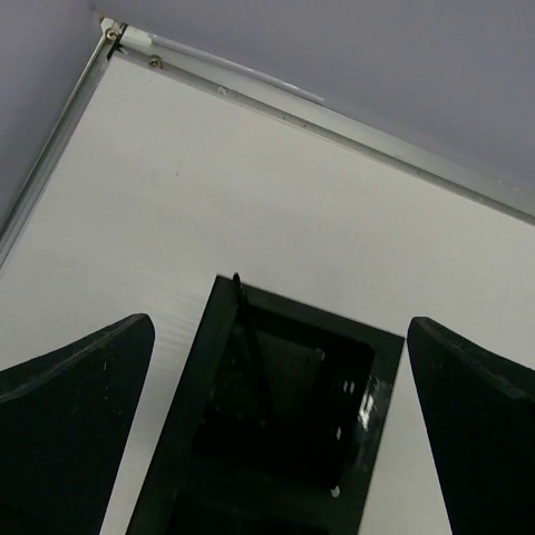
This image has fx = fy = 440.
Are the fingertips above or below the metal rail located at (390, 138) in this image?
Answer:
The fingertips appear below the metal rail located at (390, 138) in the image.
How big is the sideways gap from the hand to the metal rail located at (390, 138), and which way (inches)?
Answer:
Best guess: 3.7 in to the right.
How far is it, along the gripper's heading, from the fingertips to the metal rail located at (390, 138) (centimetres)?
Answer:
That'd be 28.5 cm.
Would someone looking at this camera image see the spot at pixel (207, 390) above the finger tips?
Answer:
No.
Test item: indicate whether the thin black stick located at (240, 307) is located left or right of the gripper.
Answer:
The thin black stick located at (240, 307)? left.
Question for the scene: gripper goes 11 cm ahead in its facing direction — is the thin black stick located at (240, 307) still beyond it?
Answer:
No.
